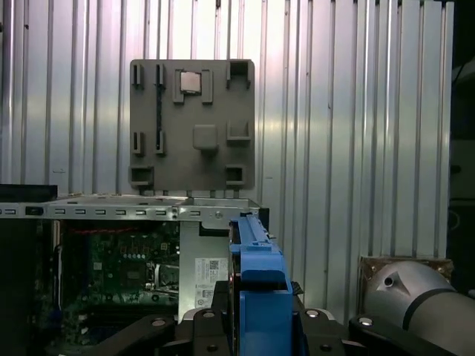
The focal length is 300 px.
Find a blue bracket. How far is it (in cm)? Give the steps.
Location: (266, 288)
Edges: (241, 287), (290, 283)
Apparent size = sqrt((290 - 241)^2 + (287 - 283)^2) = 49 px
True size ≈ 2.1 cm
Depth = focal length * true size / apparent size = 300 * 2.1 / 49 = 12.9 cm
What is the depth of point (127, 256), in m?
0.478
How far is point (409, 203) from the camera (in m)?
0.515
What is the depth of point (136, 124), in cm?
48.7
